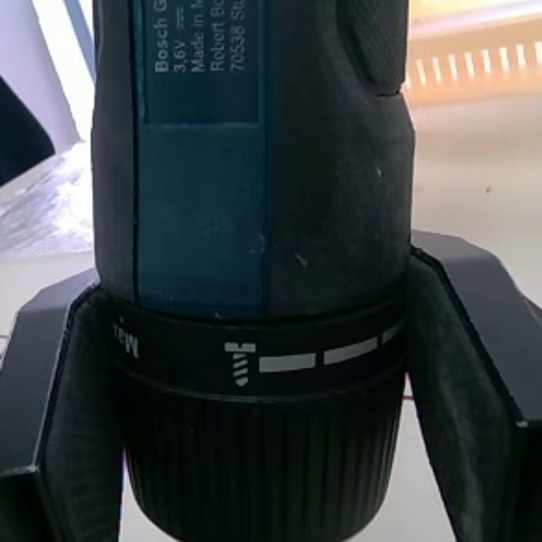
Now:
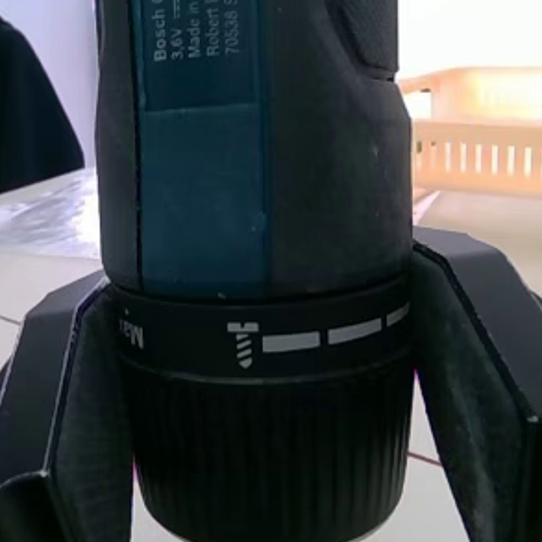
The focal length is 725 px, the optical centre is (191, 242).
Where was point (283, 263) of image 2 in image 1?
moved
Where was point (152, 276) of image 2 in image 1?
moved
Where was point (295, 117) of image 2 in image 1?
moved
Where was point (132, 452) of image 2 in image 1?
on the gripper
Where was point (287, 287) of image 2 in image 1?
moved
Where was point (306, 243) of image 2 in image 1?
moved
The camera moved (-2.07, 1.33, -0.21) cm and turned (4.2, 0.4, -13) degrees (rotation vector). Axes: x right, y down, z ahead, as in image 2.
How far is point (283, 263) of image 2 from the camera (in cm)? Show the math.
Match in image 1: it moved, so can't triangulate
Depth by eye: about 7.6 cm
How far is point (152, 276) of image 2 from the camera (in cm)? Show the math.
Match in image 1: it moved, so can't triangulate
Depth by eye: about 8.0 cm
